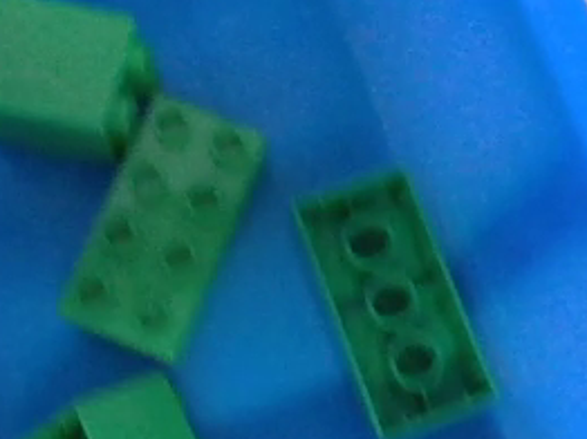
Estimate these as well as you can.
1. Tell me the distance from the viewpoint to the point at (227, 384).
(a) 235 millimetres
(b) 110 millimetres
(a)
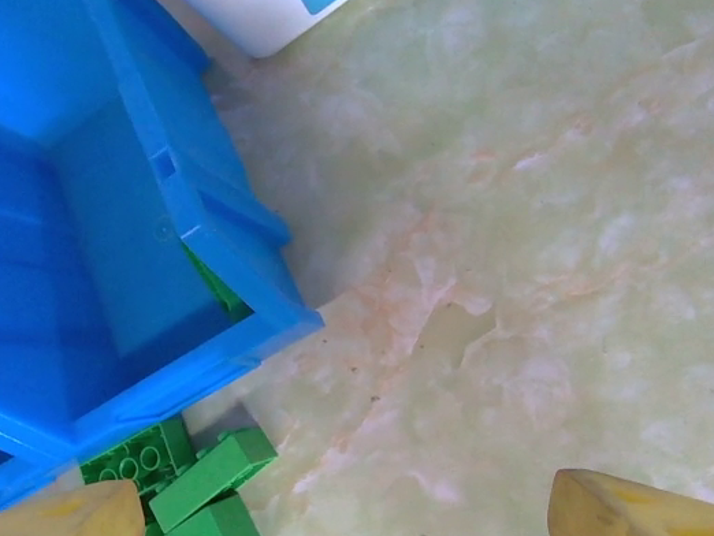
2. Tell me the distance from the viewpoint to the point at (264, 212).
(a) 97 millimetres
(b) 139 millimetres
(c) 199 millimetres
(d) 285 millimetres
(d)
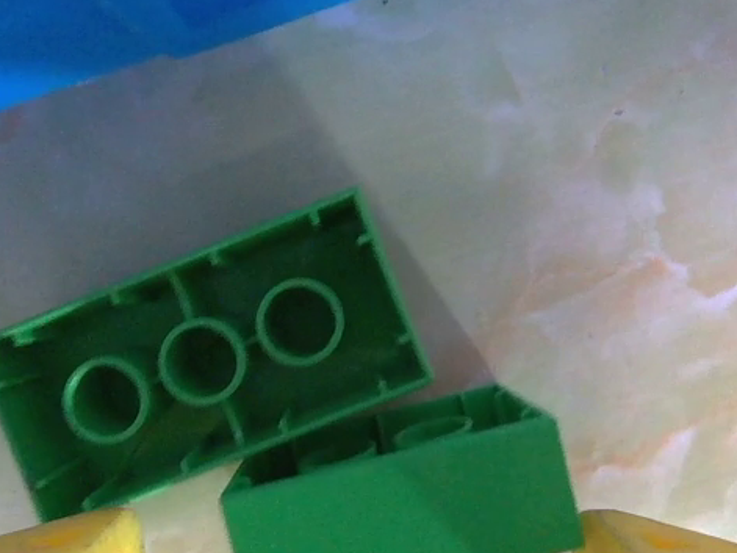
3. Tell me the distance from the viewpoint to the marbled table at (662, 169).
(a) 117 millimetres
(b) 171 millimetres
(a)
